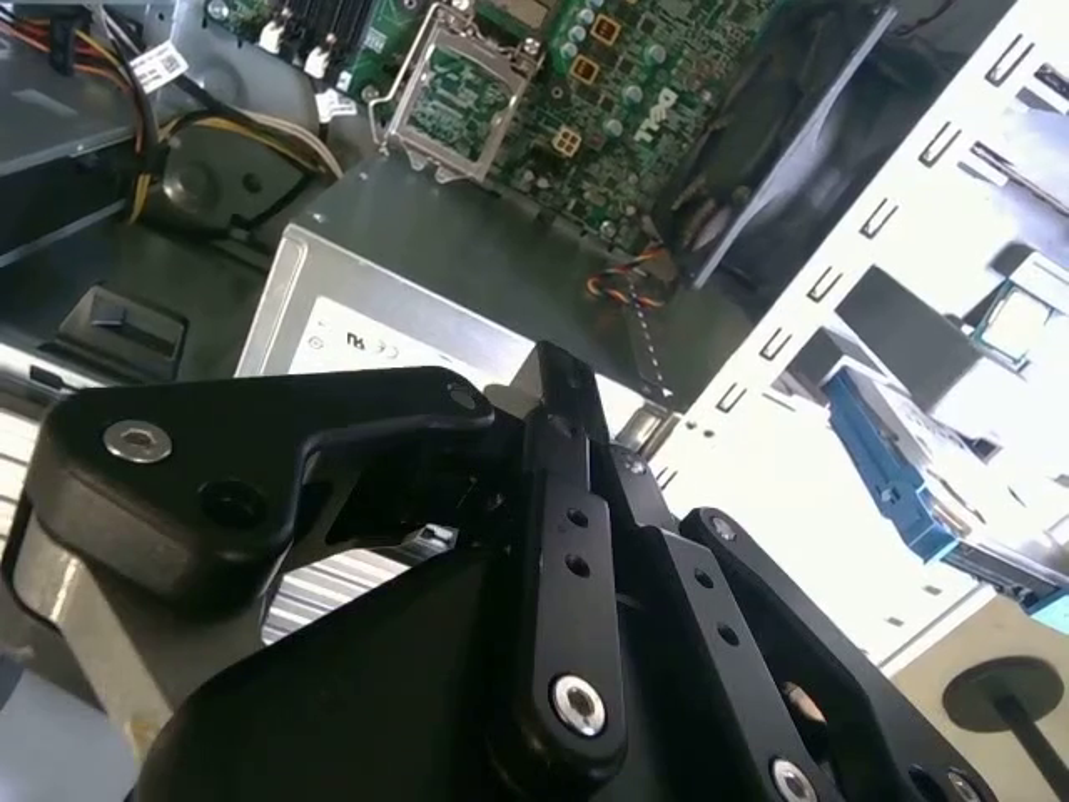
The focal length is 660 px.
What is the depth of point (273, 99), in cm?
32.0
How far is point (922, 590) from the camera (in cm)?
50.0
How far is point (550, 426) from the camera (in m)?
0.117
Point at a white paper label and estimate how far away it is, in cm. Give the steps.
Pixel: (161, 65)
Opposite edges: (137, 79), (180, 53)
Apparent span = sqrt((180 - 137)^2 + (79 - 53)^2) = 50 px
Real span ≈ 2.1 cm
Depth = focal length * real span / apparent span = 660 * 2.1 / 50 = 27.7 cm
